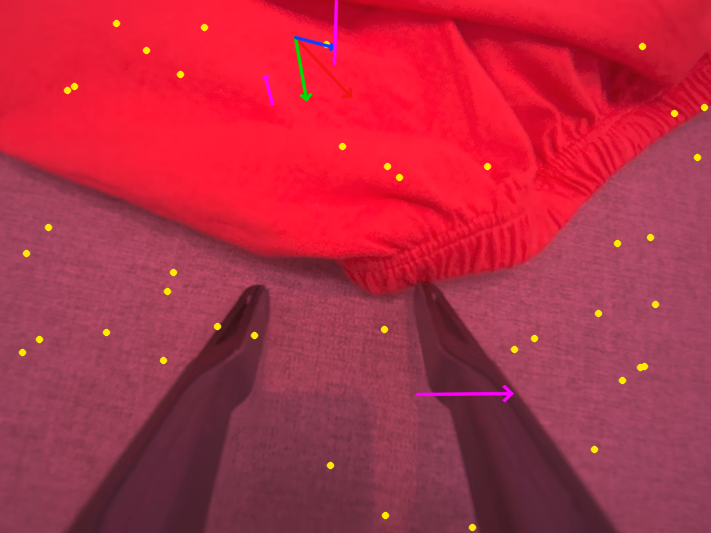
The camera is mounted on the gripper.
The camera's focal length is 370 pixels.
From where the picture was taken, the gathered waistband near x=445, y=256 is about 0.10 meters away.
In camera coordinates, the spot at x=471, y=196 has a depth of 0.10 meters.
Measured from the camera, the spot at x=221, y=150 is 0.09 meters away.
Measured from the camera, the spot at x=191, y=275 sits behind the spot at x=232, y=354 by 0.03 meters.
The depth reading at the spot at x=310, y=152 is 0.09 meters.
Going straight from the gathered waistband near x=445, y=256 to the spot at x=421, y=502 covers 0.07 meters.
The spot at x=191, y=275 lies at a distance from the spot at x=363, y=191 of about 0.06 meters.
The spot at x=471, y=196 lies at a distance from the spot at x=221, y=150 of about 0.07 meters.
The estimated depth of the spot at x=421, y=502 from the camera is 0.10 meters.
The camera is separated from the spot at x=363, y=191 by 0.09 meters.
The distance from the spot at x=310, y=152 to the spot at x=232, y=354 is 0.05 meters.
